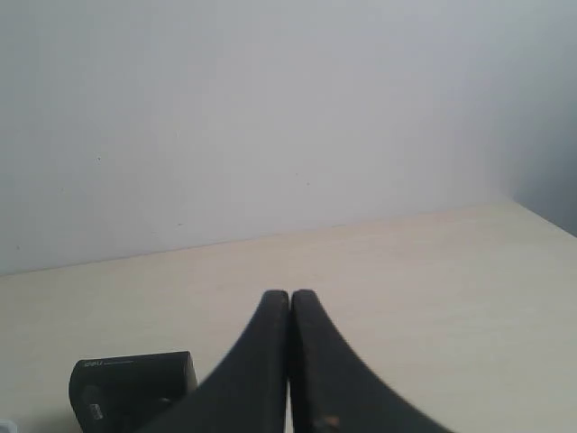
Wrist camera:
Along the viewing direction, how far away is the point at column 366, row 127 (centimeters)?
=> 61.1
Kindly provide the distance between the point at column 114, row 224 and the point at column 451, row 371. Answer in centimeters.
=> 47.6
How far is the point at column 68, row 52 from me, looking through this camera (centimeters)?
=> 51.1
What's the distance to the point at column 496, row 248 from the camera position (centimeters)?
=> 59.5
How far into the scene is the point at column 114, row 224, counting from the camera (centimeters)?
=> 64.2
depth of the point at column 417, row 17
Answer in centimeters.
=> 54.2
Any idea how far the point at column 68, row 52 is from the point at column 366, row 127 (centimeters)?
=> 37.8
